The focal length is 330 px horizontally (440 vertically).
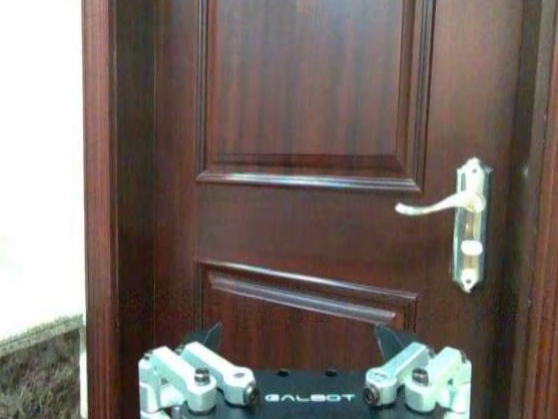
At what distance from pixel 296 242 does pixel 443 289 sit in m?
0.253

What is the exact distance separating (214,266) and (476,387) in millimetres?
493

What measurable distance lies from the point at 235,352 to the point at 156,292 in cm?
22.2

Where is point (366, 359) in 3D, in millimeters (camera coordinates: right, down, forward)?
(152, 196, 564)

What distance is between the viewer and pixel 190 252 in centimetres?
71.6

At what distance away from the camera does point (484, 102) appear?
479 millimetres

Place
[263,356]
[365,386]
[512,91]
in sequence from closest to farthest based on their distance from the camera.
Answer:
[365,386] < [512,91] < [263,356]

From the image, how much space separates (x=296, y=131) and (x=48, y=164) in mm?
583

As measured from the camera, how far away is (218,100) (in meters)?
0.676

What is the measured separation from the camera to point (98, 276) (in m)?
0.672

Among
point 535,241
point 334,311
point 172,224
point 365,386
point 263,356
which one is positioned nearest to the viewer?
point 365,386

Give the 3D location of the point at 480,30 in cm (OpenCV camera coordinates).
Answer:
(29.2, -19.4, 47.9)

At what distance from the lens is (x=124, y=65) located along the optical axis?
668 millimetres

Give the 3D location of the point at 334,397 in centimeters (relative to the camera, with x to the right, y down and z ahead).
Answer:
(2.2, 5.7, 13.0)

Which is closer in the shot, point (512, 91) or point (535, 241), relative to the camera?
point (535, 241)

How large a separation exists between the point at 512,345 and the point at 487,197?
15.8 centimetres

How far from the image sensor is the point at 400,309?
0.537m

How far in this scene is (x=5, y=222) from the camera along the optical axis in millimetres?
817

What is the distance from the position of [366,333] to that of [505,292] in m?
0.213

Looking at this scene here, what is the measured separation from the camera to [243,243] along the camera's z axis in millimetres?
660

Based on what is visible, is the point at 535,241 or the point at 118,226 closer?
the point at 535,241

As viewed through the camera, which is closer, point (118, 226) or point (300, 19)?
point (300, 19)

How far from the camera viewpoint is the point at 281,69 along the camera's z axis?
617mm
